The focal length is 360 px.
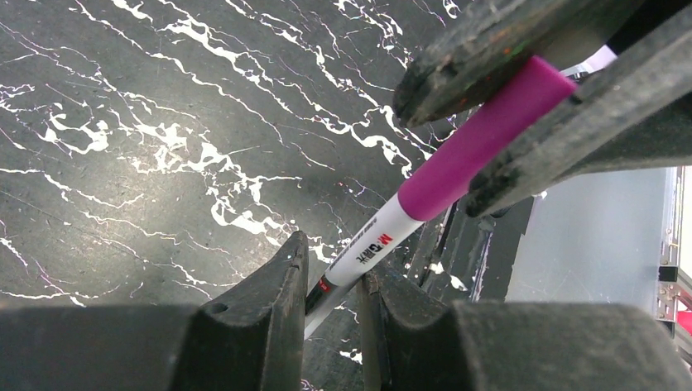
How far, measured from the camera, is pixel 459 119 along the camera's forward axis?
47.9cm

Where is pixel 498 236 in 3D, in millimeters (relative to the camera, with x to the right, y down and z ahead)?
(202, 55, 476)

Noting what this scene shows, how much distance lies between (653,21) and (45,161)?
0.336 meters

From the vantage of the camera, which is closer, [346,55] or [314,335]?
[314,335]

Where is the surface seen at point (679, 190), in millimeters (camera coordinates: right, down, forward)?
(726, -11, 788)

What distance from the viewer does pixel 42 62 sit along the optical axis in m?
0.261

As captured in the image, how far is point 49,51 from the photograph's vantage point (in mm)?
264

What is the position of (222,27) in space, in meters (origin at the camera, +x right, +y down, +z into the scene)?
(-0.117, -0.159, 0.336)

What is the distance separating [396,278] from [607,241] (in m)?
0.680

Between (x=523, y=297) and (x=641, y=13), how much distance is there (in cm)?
46.5

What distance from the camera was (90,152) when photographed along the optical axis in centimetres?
26.7

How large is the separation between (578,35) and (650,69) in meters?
0.032

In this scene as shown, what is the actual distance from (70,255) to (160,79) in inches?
6.17

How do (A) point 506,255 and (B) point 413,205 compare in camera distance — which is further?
(A) point 506,255

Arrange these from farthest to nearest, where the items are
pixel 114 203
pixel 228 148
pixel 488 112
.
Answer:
pixel 228 148 → pixel 114 203 → pixel 488 112

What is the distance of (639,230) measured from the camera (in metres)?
0.678

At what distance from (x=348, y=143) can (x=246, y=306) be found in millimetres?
321

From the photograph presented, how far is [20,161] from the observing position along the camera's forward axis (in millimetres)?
245

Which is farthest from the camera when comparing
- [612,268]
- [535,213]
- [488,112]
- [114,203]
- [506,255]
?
[612,268]

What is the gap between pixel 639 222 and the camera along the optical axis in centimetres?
68.3

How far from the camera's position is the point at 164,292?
27.6cm

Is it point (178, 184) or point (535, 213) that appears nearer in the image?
point (178, 184)

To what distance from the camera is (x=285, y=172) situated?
1.130 ft
